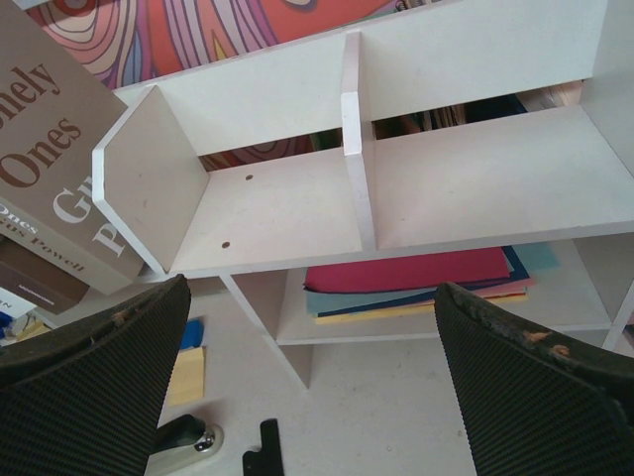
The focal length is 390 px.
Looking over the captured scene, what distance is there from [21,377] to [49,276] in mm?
302

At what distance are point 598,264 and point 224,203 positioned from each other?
1.159ft

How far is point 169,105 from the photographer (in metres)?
0.373

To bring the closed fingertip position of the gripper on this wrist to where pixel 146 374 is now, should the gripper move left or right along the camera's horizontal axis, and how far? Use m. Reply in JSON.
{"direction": "left", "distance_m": 0.047}

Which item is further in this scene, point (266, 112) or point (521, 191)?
point (266, 112)

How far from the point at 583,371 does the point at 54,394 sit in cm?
9.7

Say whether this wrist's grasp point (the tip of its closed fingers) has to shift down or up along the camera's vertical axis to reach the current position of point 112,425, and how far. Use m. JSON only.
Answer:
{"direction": "down", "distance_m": 0.027}

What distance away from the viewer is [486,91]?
33.7cm

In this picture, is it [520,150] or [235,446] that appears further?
[235,446]

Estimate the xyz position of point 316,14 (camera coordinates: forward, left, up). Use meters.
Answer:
(0.596, -0.001, 0.349)

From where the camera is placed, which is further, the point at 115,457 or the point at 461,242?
the point at 461,242

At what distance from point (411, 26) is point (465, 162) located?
0.117 m

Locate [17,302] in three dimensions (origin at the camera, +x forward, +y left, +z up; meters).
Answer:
(0.334, 0.256, -0.052)

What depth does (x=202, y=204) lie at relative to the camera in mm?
402

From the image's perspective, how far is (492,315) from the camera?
106mm

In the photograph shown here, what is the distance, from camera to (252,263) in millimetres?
325

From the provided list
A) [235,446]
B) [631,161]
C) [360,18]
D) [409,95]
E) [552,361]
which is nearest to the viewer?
[552,361]

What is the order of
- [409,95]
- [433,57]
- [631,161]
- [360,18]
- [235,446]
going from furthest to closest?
1. [360,18]
2. [235,446]
3. [409,95]
4. [433,57]
5. [631,161]

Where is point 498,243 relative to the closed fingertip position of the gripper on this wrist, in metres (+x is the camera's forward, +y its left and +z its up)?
(0.131, -0.133, 0.017)

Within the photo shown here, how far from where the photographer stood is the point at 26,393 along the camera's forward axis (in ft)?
0.217

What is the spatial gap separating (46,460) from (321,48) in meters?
0.322

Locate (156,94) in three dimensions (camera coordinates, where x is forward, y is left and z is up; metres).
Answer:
(0.357, 0.147, 0.135)

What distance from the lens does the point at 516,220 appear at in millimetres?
279

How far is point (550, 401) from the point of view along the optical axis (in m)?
0.077

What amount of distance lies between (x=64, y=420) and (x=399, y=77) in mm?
334

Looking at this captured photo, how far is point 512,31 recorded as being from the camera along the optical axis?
0.299m

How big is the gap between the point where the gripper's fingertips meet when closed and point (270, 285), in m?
0.278
